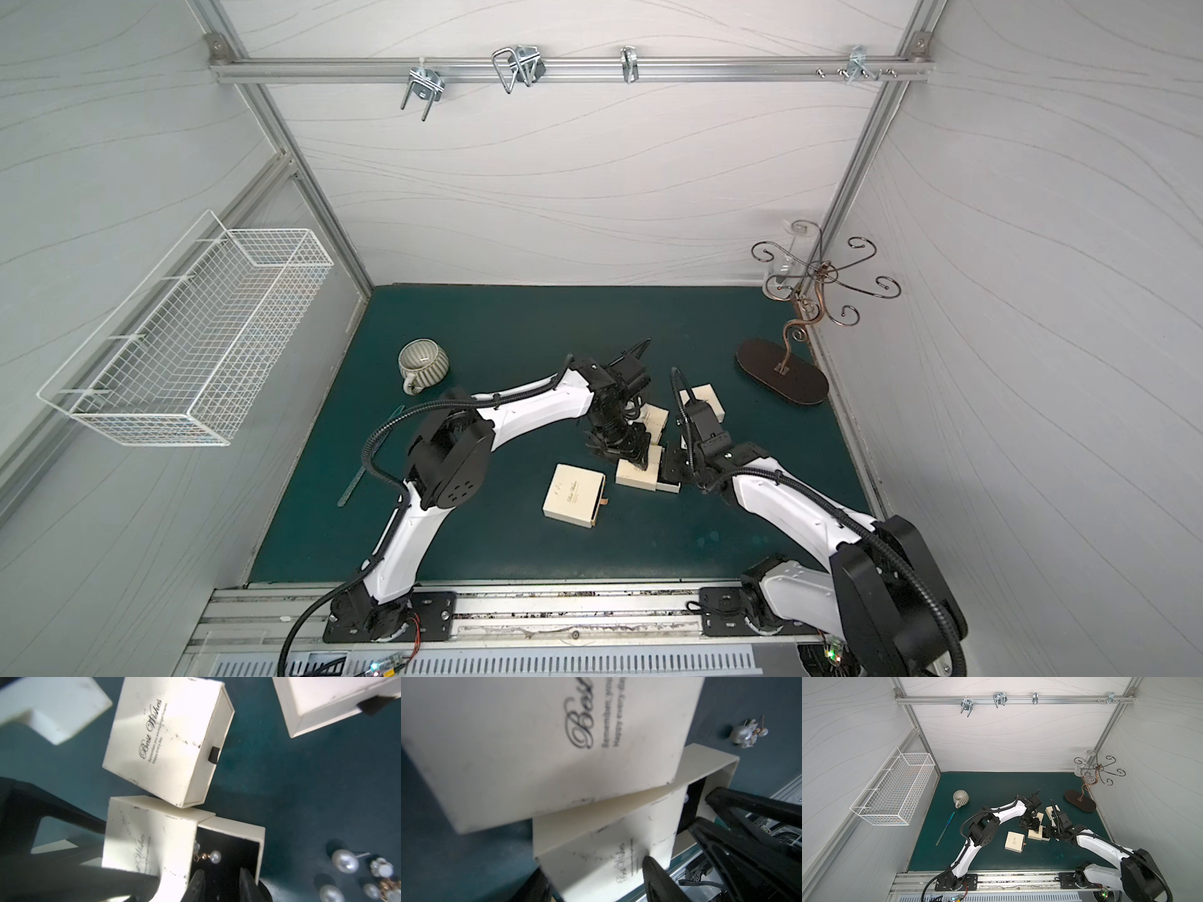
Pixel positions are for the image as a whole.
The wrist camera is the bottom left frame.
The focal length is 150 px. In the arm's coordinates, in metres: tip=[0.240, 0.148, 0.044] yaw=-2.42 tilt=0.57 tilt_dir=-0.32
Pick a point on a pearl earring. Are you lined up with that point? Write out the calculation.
Pearl earring: at (215, 856)
Going straight down, the gripper lands at: (217, 879)
Error right in the picture ≈ -0.002 m
Error up in the picture ≈ 0.013 m
Picture right, in the arm's axes = (cos(yaw), sin(yaw)) = (cos(-2.42), sin(-2.42)) = (-0.751, -0.661)
Picture up, in the arm's axes = (-sin(yaw), cos(yaw)) = (0.661, -0.751)
Move = error right × picture right + error up × picture up = -0.002 × (-0.751, -0.661) + 0.013 × (0.661, -0.751) = (0.010, -0.008) m
Target = tip + move = (0.240, 0.148) + (0.010, -0.008) = (0.250, 0.140) m
Distance to move = √(0.010² + (-0.008)²) = 0.013 m
Lined up (within 0.02 m)? 0.013 < 0.02, so yes
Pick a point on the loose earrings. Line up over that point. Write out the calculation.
Loose earrings: at (344, 862)
Going straight down, the gripper lands at: (217, 879)
Error right in the picture ≈ 0.077 m
Error up in the picture ≈ 0.011 m
Picture right, in the arm's axes = (cos(yaw), sin(yaw)) = (cos(-2.42), sin(-2.42)) = (-0.751, -0.661)
Picture up, in the arm's axes = (-sin(yaw), cos(yaw)) = (0.661, -0.751)
Move = error right × picture right + error up × picture up = 0.077 × (-0.751, -0.661) + 0.011 × (0.661, -0.751) = (-0.051, -0.059) m
Target = tip + move = (0.240, 0.148) + (-0.051, -0.059) = (0.189, 0.089) m
Distance to move = √((-0.051)² + (-0.059)²) = 0.078 m
Already lined up (within 0.02 m)? 0.078 ≥ 0.02, so no
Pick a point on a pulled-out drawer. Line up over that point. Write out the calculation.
Pulled-out drawer: at (261, 843)
Going straight down, the gripper lands at: (217, 879)
Error right in the picture ≈ 0.026 m
Error up in the picture ≈ 0.024 m
Picture right, in the arm's axes = (cos(yaw), sin(yaw)) = (cos(-2.42), sin(-2.42)) = (-0.751, -0.661)
Picture up, in the arm's axes = (-sin(yaw), cos(yaw)) = (0.661, -0.751)
Move = error right × picture right + error up × picture up = 0.026 × (-0.751, -0.661) + 0.024 × (0.661, -0.751) = (-0.004, -0.035) m
Target = tip + move = (0.240, 0.148) + (-0.004, -0.035) = (0.236, 0.113) m
Distance to move = √((-0.004)² + (-0.035)²) = 0.035 m
Already lined up (within 0.02 m)? 0.035 ≥ 0.02, so no
